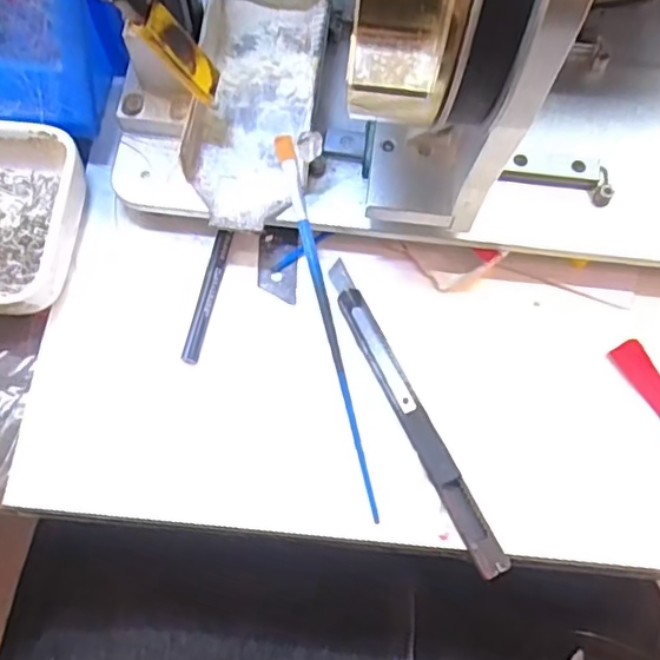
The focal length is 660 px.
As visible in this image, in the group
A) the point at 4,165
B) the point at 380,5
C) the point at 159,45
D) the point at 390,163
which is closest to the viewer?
the point at 380,5

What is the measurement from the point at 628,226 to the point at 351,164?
0.125 metres

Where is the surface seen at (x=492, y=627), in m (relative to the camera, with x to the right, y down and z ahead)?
(0.088, 0.162, 0.356)

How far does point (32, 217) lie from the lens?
289 mm

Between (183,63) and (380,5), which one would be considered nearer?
(380,5)

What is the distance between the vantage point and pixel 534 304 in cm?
29.2

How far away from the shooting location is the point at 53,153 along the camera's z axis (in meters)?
0.280

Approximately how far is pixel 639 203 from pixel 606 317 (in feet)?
0.171

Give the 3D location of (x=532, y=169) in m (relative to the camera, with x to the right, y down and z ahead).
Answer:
(0.087, -0.070, 0.283)

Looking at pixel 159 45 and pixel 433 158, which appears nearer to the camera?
pixel 159 45

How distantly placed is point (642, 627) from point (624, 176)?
0.832 ft

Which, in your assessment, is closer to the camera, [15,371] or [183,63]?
[183,63]

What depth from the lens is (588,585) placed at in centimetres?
35.3

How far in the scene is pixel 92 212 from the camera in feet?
0.986

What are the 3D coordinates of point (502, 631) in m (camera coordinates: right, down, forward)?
(0.093, 0.163, 0.354)

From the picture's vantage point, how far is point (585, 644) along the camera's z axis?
13.57 inches

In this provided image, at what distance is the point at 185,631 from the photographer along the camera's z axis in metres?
0.341

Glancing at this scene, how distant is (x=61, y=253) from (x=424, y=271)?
0.156m

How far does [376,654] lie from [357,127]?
0.872ft

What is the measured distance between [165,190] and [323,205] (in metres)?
0.068

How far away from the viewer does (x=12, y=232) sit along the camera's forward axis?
283 mm

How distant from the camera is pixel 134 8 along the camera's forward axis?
0.220 meters

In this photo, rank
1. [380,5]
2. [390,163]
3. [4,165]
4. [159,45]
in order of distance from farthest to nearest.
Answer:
[4,165]
[390,163]
[159,45]
[380,5]
